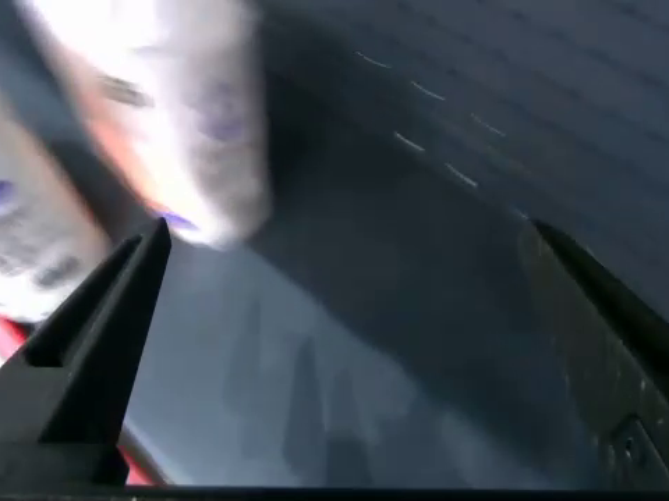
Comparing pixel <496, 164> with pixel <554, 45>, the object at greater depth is pixel <496, 164>.
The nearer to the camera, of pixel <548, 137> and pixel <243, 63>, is pixel <243, 63>.
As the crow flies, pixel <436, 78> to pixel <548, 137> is 8.3 cm.
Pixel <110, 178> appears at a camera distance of 35.6 cm.
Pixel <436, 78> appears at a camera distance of 32.2 cm.
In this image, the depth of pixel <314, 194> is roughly 35.6 cm.
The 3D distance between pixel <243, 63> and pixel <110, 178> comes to 19.3 cm.
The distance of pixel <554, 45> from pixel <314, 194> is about 18.0 cm.
